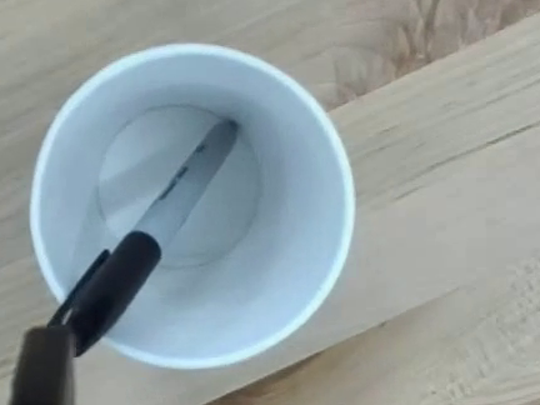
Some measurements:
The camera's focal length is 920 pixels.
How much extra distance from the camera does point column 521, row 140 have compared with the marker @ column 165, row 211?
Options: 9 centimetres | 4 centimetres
9 centimetres
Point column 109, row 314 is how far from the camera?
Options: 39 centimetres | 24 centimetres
24 centimetres
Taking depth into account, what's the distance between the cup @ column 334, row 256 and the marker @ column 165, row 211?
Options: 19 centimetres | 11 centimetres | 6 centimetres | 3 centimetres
6 centimetres
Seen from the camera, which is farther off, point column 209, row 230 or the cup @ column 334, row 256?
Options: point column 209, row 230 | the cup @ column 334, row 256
point column 209, row 230
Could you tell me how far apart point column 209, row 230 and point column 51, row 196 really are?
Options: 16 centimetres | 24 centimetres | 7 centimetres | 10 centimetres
10 centimetres
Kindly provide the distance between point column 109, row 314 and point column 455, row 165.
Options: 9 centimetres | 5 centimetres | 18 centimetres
18 centimetres
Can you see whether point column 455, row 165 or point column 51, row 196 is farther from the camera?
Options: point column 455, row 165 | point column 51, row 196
point column 455, row 165
